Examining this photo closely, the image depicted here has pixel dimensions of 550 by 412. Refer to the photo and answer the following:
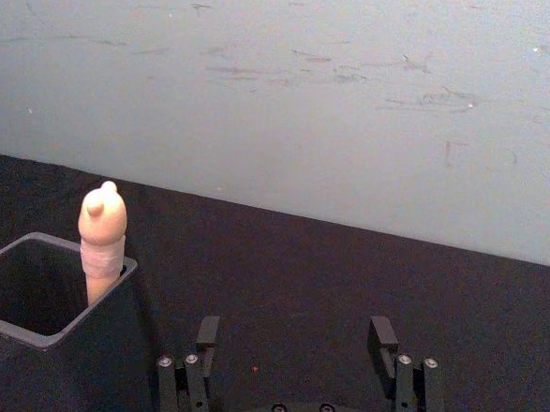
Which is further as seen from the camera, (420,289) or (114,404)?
(420,289)

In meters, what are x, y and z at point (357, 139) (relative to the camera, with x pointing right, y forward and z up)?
(0.087, 0.390, 0.071)

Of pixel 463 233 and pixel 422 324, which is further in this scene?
pixel 463 233

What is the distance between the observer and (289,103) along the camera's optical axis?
396mm

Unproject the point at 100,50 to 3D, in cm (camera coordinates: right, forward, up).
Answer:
(-20.5, 43.5, 18.4)

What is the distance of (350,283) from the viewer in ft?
1.114

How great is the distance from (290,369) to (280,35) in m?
0.305

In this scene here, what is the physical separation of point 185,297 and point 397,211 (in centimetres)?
24.6

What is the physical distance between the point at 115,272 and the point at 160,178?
36.2 centimetres

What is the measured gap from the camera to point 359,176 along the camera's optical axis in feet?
1.340

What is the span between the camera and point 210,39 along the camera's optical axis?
0.390 metres

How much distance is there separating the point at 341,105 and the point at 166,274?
0.788 ft

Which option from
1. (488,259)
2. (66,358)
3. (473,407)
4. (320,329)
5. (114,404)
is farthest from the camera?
(488,259)

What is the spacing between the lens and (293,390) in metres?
0.249

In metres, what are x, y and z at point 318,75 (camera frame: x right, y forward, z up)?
(0.043, 0.372, 0.132)

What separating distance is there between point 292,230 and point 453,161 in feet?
0.593

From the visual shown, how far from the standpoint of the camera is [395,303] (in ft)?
1.046

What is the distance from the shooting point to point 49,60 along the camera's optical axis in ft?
1.523

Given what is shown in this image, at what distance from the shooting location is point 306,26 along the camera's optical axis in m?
0.355

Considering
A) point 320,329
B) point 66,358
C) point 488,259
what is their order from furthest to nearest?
point 488,259 > point 320,329 > point 66,358

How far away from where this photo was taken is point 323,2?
1.117 feet

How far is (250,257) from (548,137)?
0.981 ft
